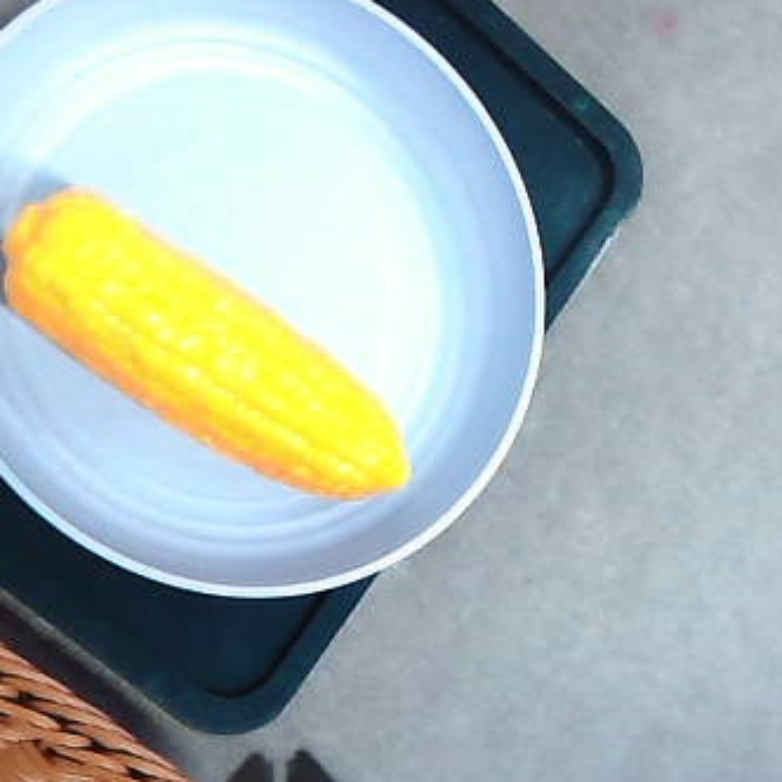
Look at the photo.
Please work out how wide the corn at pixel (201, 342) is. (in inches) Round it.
2
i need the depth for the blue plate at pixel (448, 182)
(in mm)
370
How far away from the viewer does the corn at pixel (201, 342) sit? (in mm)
319
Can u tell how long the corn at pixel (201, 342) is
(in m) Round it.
0.14
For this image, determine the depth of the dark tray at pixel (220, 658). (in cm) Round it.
35
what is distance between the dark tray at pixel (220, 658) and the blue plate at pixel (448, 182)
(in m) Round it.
0.18
